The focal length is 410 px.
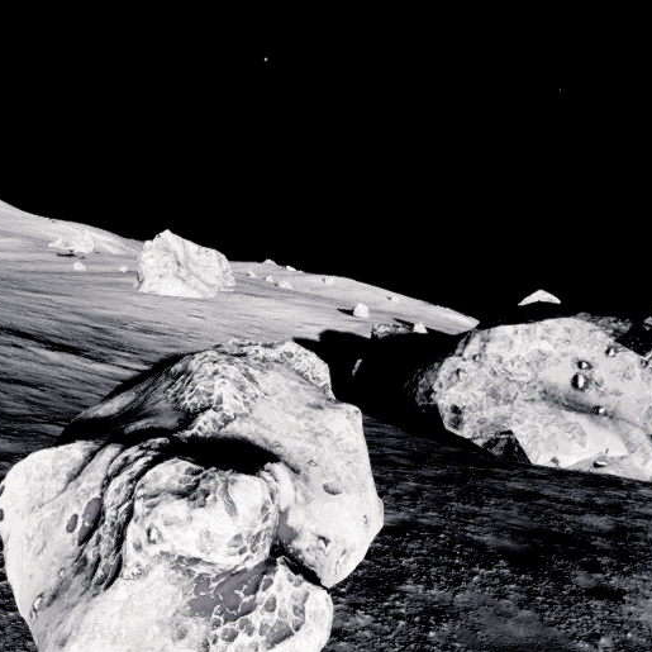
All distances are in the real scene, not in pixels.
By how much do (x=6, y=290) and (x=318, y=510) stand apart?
36.2 m

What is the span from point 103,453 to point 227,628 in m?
1.95

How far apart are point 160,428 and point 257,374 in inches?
74.2

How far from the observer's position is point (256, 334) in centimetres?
3647

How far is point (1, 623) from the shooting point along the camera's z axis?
3503 mm

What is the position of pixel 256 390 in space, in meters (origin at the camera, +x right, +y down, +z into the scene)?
(-0.98, 0.94, 5.78)

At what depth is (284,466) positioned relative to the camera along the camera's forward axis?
402 centimetres

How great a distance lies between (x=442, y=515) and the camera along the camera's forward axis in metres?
8.04

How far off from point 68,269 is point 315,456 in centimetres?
7429

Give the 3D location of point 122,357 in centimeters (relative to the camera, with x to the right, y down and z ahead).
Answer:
(-1017, 167, 2080)

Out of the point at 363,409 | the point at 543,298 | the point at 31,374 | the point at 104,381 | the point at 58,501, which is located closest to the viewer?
the point at 58,501

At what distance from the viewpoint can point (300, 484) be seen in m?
4.38

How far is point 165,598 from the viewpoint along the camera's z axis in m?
2.87

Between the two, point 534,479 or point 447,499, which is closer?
point 447,499

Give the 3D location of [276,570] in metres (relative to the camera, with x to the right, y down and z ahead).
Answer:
(-0.39, 1.97, 3.19)

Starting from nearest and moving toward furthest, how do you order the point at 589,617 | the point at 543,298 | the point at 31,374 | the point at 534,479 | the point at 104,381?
the point at 589,617 → the point at 534,479 → the point at 31,374 → the point at 104,381 → the point at 543,298

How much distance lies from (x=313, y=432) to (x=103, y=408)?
3.46 metres

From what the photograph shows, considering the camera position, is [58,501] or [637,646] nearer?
[58,501]

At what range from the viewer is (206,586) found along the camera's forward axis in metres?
3.03

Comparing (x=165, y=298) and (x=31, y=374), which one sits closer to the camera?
(x=31, y=374)

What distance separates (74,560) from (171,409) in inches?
80.5

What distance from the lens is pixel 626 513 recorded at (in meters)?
10.2

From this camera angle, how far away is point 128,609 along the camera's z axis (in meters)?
2.80
